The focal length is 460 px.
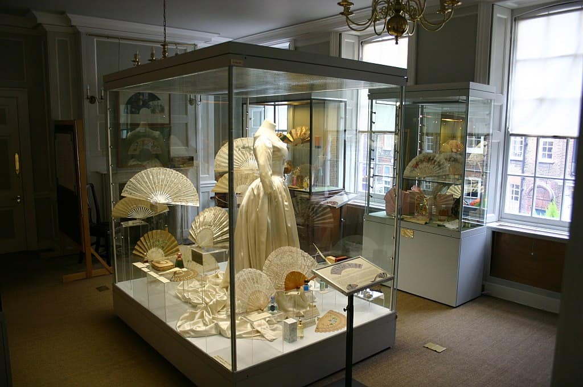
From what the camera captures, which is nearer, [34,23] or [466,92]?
[466,92]

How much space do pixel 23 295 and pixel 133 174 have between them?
7.58 ft

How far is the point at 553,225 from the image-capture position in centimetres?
491

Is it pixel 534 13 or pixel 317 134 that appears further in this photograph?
pixel 534 13

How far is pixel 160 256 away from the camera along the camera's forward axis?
13.4 feet

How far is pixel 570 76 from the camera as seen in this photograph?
4.66 m

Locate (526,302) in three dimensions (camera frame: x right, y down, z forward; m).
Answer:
(2.51, 1.16, 4.91)

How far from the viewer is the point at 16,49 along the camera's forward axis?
6.59 m

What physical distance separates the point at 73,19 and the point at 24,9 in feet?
1.91

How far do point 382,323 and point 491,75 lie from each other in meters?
3.02

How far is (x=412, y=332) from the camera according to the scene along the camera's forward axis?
422 cm

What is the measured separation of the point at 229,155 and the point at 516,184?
12.6 feet

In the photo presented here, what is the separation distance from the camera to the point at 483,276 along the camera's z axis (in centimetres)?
527

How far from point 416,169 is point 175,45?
4.54 m

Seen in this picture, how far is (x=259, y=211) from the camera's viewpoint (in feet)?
11.4

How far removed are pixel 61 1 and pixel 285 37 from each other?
10.4 feet

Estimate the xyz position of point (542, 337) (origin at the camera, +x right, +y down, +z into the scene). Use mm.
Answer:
(2270, 1303, 4152)

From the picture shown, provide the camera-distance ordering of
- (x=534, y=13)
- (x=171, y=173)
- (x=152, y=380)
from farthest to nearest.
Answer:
(x=534, y=13), (x=171, y=173), (x=152, y=380)

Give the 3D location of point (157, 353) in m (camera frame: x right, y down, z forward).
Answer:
(-1.12, 1.34, 3.85)

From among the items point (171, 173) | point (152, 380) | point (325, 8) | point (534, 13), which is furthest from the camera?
point (325, 8)

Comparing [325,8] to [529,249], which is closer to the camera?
[529,249]

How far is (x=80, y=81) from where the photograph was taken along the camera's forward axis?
667cm

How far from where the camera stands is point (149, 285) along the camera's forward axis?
12.9 feet
